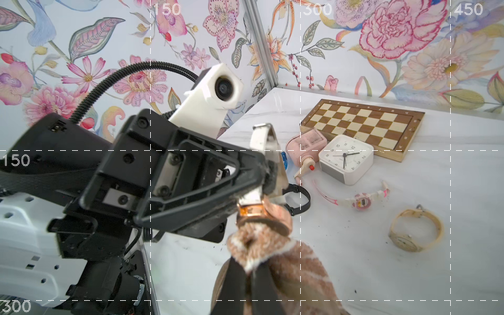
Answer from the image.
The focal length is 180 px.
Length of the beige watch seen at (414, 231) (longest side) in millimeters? 79 mm
